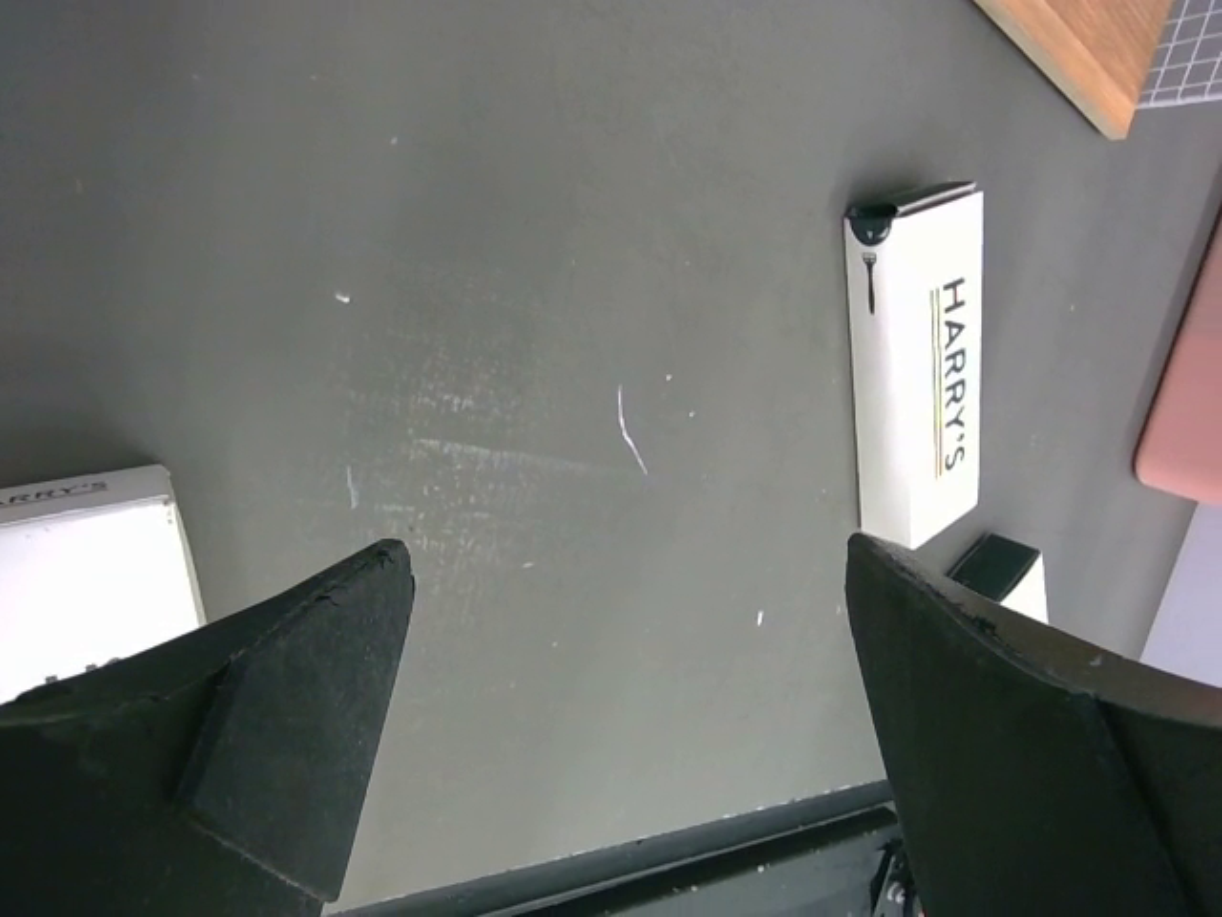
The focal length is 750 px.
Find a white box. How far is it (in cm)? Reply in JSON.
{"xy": [913, 247], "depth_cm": 31.7}
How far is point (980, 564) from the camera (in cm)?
46.1
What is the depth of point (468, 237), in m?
0.241
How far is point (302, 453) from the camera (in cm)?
23.0
